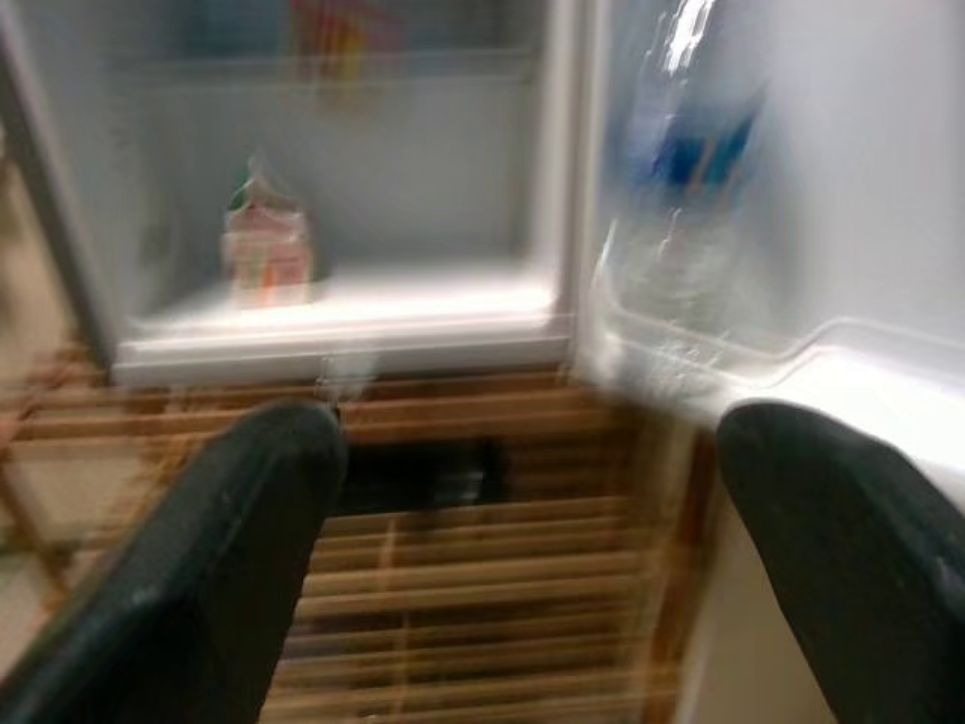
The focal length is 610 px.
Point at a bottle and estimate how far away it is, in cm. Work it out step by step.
Position in the image: (698, 86)
Endpoints: (617, 187), (735, 205)
Apparent size = sqrt((735 - 617)^2 + (205 - 187)^2) = 119 px
Actual size ≈ 5.7 cm
Distance from the camera = focal length * actual size / apparent size = 610 * 5.7 / 119 = 29.2 cm
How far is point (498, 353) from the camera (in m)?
0.518
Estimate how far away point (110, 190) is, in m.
0.480
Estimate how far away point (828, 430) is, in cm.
7.9
